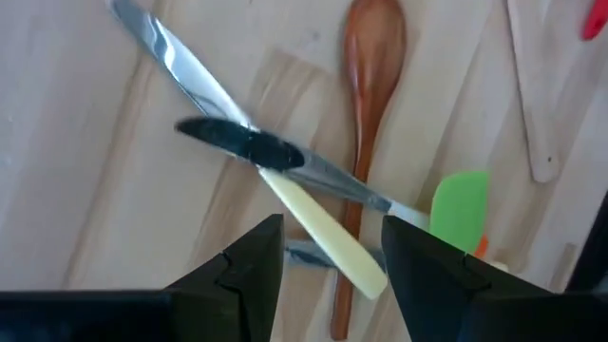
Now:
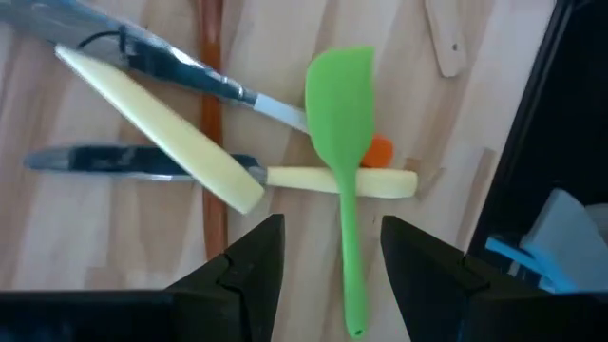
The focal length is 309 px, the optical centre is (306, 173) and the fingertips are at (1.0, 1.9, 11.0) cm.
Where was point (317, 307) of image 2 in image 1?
out of view
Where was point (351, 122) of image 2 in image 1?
[466, 228]
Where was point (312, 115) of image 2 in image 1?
[435, 221]
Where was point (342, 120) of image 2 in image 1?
[459, 226]
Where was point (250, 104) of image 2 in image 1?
[386, 209]
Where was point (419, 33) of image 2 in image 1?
[518, 144]
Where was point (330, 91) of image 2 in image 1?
[453, 205]
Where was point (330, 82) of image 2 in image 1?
[454, 197]
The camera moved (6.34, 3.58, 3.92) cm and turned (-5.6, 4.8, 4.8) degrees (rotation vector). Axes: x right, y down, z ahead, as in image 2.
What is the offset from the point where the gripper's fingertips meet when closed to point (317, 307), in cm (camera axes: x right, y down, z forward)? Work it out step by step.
Same point in image 1: out of view, so can't triangulate
Estimated depth ≈ 22.0 cm
Right of the camera = (x - centre x) × depth / focal length = (317 - 306) × 22.0 / 309 = 0.8 cm
Down from the camera = (y - centre y) × depth / focal length = (307 - 173) × 22.0 / 309 = 9.5 cm
Offset = (right, down, depth) - fingertips = (0.8, 9.5, 22.0) - (1.0, 1.9, 11.0) = (-0.2, 7.6, 11.0) cm
Between the fingers? no
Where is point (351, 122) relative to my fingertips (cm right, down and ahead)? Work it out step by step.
Same point in image 1: (466, 228)
Lens distortion: small
Without the rotation = (466, 228) rotated by (5.6, -4.8, -4.8) degrees = (436, 184)
Shift in x = 436 - 351 = 85 px
Pixels from centre = 436 - 306 = 130 px
Depth = (focal length × move right - pixels from centre × move ahead) / shift = (309 × 6.34 - 130 × 3.92) / 85 = (1959.06 - 509.6) / 85 = 1449.46 / 85 = 17.1 cm
Right of the camera = (x - centre x) × depth / focal length = (351 - 306) × 17.1 / 309 = 2.5 cm
Down from the camera = (y - centre y) × depth / focal length = (122 - 173) × 17.1 / 309 = -2.8 cm
Offset = (right, down, depth) - fingertips = (2.5, -2.8, 17.1) - (1.0, 1.9, 11.0) = (1.5, -4.7, 6.1) cm
Between the fingers? no
